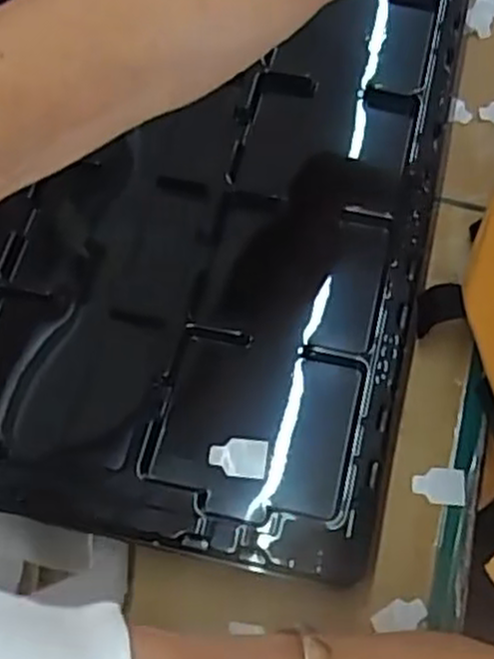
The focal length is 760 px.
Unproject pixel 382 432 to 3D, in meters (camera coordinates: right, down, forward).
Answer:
(0.066, 0.049, 0.365)

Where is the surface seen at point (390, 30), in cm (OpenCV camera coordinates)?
(8.4, -17.5, 42.5)

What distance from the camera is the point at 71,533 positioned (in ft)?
1.259

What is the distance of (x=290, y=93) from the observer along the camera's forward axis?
438 mm

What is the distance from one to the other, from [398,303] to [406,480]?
0.095 metres

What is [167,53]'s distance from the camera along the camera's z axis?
24.7 cm

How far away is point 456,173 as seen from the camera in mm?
450

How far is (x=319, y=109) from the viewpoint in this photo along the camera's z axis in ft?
1.488

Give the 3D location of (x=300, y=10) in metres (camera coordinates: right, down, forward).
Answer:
(0.021, -0.124, 0.286)

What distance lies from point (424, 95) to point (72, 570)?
0.311 meters

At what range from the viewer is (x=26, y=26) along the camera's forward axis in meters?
0.215

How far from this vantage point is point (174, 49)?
24.8 centimetres

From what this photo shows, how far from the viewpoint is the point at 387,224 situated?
1.301 ft

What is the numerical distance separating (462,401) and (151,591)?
183 millimetres

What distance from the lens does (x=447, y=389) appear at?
406 millimetres

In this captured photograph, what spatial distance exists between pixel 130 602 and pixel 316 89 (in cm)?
29.5
